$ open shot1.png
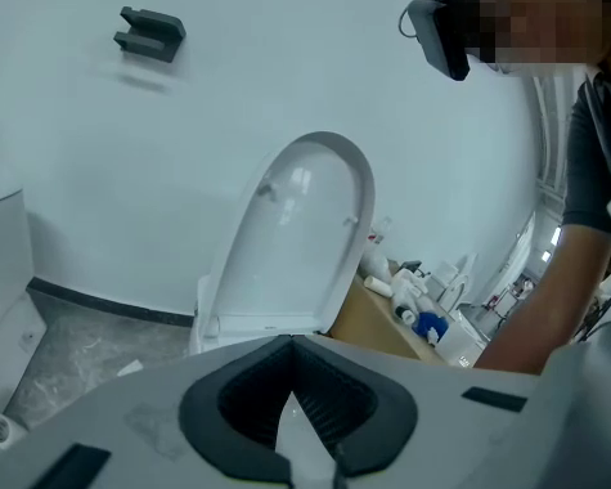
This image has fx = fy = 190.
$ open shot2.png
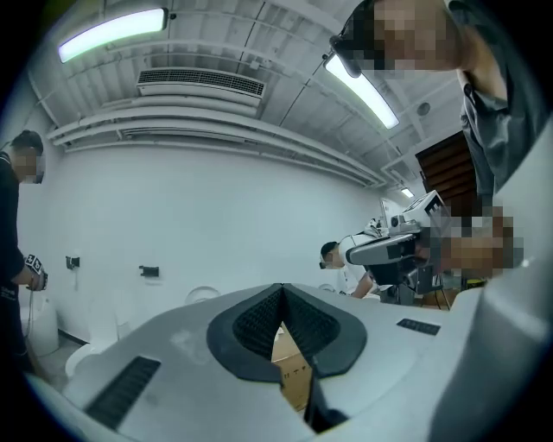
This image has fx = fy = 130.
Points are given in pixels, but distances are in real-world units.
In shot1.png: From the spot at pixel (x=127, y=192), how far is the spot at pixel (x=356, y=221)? Approx. 69.9 cm
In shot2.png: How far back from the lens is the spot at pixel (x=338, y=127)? Approx. 155.5 cm
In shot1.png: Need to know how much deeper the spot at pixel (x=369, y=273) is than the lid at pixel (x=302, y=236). Approx. 18.4 cm
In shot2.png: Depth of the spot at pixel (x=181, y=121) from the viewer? Approx. 95.5 cm
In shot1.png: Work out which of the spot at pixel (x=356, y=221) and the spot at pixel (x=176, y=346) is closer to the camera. The spot at pixel (x=356, y=221)
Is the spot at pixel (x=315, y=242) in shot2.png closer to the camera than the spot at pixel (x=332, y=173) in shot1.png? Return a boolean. False
